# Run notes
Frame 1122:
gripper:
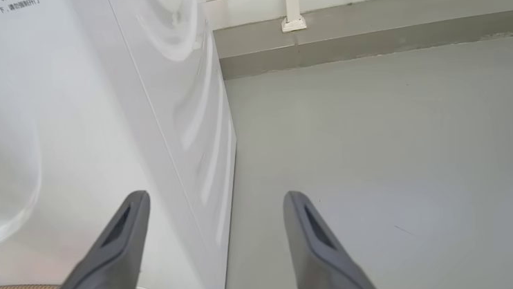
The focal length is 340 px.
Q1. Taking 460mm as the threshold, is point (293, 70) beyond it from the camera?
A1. Yes

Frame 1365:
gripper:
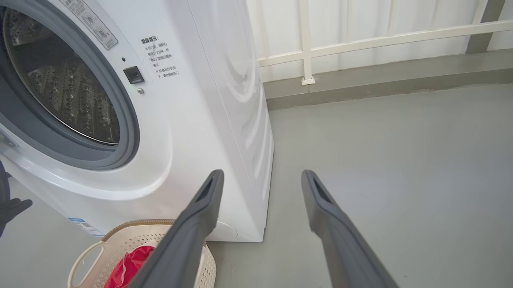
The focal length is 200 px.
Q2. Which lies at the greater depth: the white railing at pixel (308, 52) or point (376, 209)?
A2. The white railing at pixel (308, 52)

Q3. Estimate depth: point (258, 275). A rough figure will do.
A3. 495mm

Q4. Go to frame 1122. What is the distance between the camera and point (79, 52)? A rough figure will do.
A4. 226mm

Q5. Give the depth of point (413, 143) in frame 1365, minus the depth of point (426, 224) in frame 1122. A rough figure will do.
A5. 113mm

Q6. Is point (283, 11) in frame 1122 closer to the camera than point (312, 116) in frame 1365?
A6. No

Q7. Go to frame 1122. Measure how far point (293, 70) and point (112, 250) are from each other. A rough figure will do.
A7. 1101mm

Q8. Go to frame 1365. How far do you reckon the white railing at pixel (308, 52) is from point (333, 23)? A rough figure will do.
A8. 187mm

